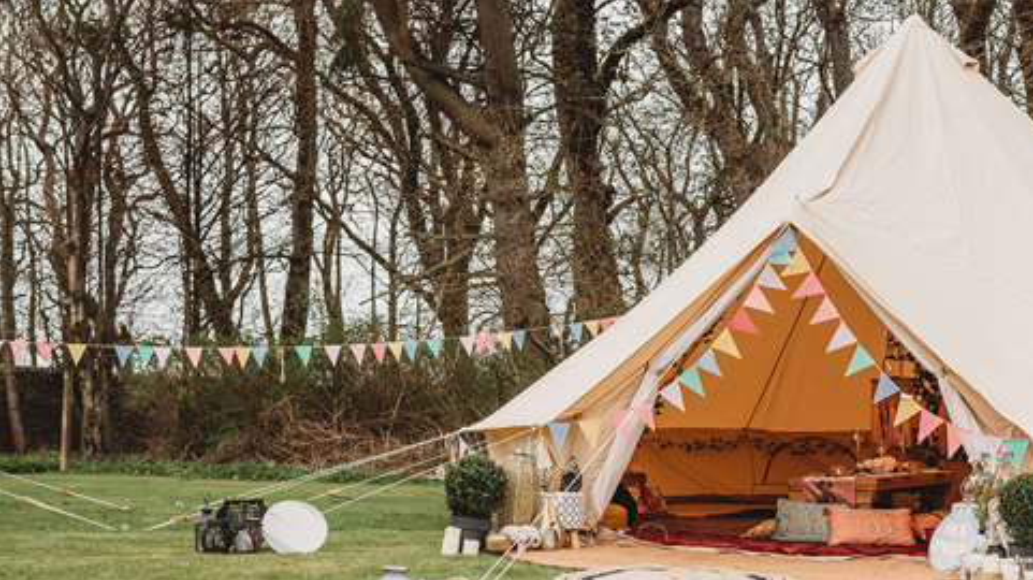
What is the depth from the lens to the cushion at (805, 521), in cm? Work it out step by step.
Edge pixels: (775, 520), (829, 520)
Actual size across the line of sight ≈ 33.5 cm
Size in the image = 829 - 775 = 54 px
Focal length ≈ 1420 px
Distance = focal length × actual size / size in the image = 1420 × 33.5 / 54 = 880.9 cm
